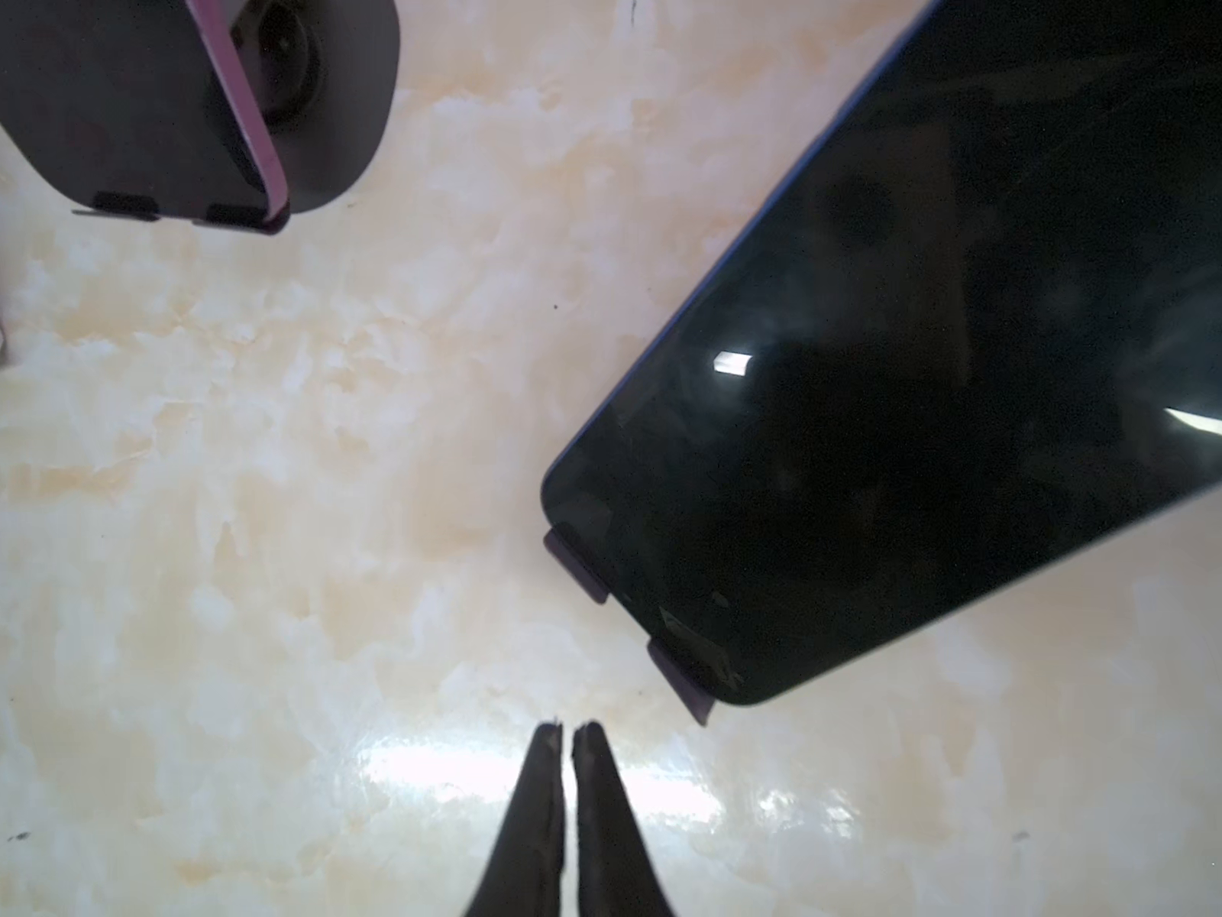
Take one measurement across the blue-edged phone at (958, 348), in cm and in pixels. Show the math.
Physical size ~ 7.3 cm
Endpoints: (844, 107), (1059, 559)
Apparent size = sqrt((1059 - 844)**2 + (559 - 107)**2) = 501 px
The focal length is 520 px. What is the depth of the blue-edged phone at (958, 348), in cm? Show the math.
Distance from the camera = focal length * physical size / apparent size = 520 * 7.3 / 501 = 7.6 cm
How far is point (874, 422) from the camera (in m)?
0.086
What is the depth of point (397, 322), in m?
0.161
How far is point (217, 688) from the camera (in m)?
0.173
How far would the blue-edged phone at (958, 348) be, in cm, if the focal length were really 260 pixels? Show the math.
Distance from the camera = focal length * physical size / apparent size = 260 * 7.3 / 501 = 3.8 cm
